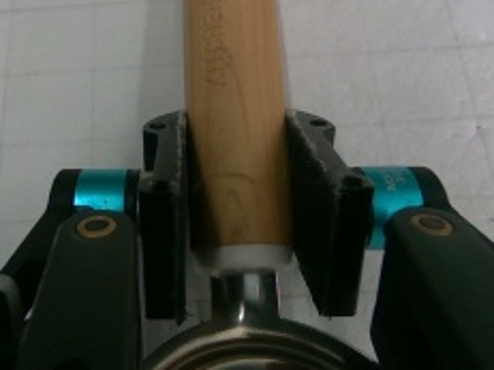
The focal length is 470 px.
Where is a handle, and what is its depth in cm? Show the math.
Pixel: (234, 80)
Edge pixels: (187, 76), (281, 72)
Apparent size = √((281 − 187)² + (76 − 72)²) = 94 px
Actual size ≈ 1.9 cm
Distance from the camera = focal length × actual size ÷ apparent size = 470 × 1.9 ÷ 94 = 9.5 cm
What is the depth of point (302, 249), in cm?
8.0
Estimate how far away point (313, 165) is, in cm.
7.5
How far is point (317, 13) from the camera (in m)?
0.126
